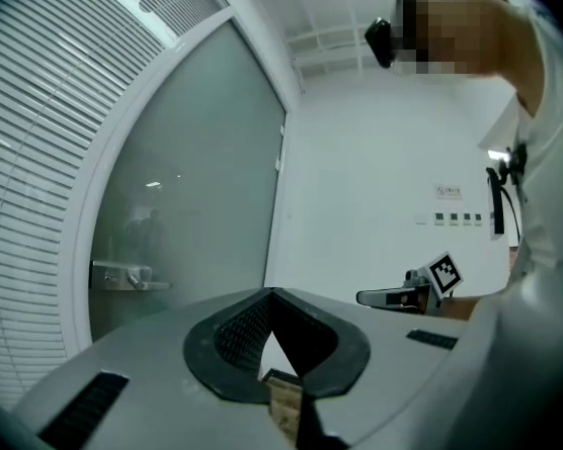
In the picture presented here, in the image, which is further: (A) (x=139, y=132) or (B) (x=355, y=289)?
(B) (x=355, y=289)

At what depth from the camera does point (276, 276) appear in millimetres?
1018

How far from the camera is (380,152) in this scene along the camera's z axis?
1118 mm

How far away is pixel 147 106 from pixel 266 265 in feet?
3.156

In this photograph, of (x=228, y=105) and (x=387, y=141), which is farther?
(x=387, y=141)

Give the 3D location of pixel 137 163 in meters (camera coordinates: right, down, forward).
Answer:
(-0.368, -0.156, 0.276)

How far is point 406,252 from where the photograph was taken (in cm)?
91.8

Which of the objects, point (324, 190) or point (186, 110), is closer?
point (186, 110)

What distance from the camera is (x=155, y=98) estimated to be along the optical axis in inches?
10.77

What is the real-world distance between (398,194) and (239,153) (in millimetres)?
1149

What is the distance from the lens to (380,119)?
1166mm

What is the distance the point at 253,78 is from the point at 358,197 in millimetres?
1120

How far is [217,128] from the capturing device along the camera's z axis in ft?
1.730

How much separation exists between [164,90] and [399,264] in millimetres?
1496

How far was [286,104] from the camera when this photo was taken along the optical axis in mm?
1138

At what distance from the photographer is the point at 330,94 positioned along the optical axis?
1.430 meters

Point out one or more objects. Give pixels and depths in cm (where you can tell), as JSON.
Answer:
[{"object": "white wall", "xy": [367, 182], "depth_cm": 111.6}, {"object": "small sign", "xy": [452, 192]}]

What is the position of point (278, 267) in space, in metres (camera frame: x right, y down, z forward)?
(-0.015, 0.293, 1.036)
